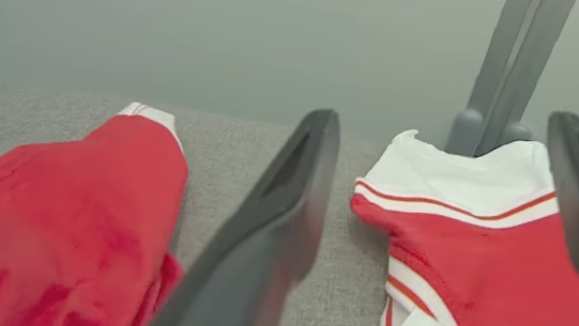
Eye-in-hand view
The 3D distance between the surface at 65,196 and the surface at 375,43 comes to 437 millimeters.
The z-distance from the camera to the surface at 151,62 is 696 millimeters.
The depth at the surface at 523,206 is 320 millimeters.
The surface at 375,43 has a depth from the camera of 629 millimeters.
The 3D distance between the surface at 509,136 and the surface at 48,258 comes to 594 millimeters.
